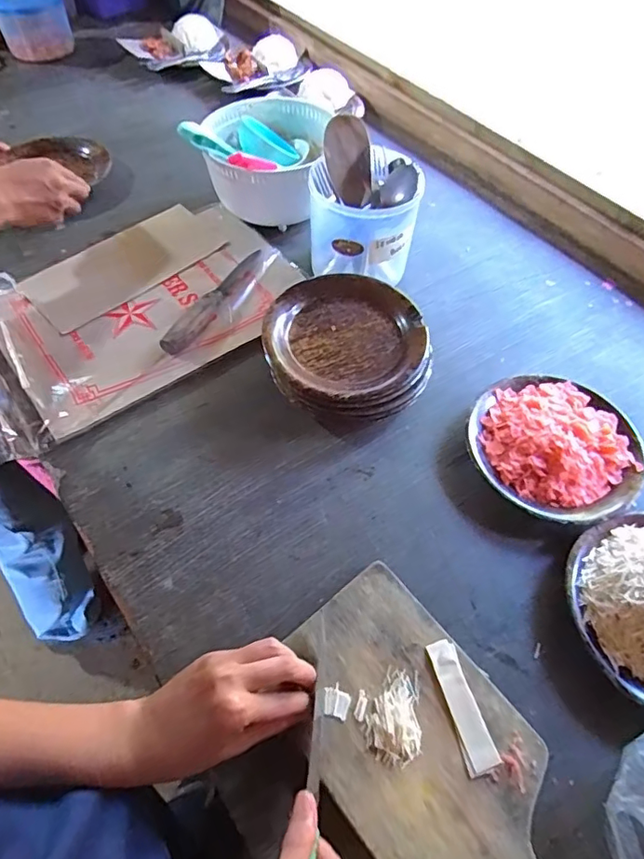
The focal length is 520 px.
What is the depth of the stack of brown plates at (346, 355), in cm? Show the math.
Opposite edges: (262, 348), (432, 348)
Physical span ~ 20.4 cm
Span in pixels = 432 - 262 = 170 px
Distance from the camera = focal length * physical span / span in pixels = 520 * 20.4 / 170 = 62.4 cm
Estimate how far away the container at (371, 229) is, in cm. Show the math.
Opposite edges: (374, 144), (374, 278)
Physical span ~ 17.8 cm
Span in pixels = 278 - 144 = 134 px
Distance from the camera = focal length * physical span / span in pixels = 520 * 17.8 / 134 = 69.1 cm
